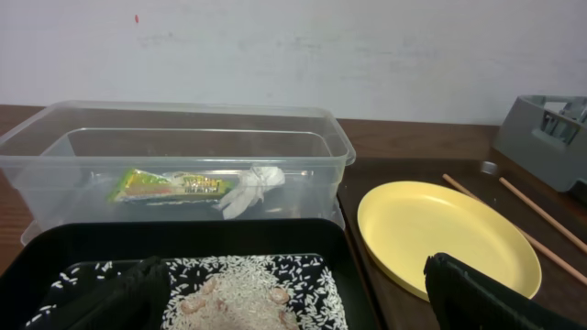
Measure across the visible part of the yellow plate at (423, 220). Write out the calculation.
Actual size ≈ 17.4 cm
Edges: (366, 242), (523, 238)
Apparent size = √((523 − 366)² + (242 − 238)²) = 157 px
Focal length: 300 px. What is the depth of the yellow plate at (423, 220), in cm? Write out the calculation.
Distance from the camera = focal length × actual size / apparent size = 300 × 17.4 / 157 = 33.2 cm
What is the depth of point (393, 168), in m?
0.459
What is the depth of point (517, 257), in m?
0.309
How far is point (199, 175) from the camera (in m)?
0.267
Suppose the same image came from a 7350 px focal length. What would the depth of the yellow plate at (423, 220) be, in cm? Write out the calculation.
Distance from the camera = focal length × actual size / apparent size = 7350 × 17.4 / 157 = 814.6 cm
